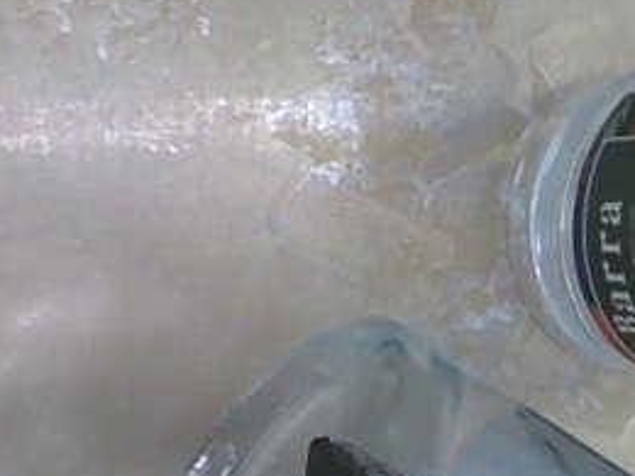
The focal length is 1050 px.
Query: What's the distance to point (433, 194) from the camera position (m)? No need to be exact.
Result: 0.33m.
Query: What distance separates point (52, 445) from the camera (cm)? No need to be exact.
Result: 28cm.
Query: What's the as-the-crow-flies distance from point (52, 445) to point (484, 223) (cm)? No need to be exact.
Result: 15cm.
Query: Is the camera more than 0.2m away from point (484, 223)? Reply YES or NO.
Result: YES.
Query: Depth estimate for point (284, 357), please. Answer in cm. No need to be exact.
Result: 31cm.
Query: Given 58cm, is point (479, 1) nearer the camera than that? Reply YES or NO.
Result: YES.
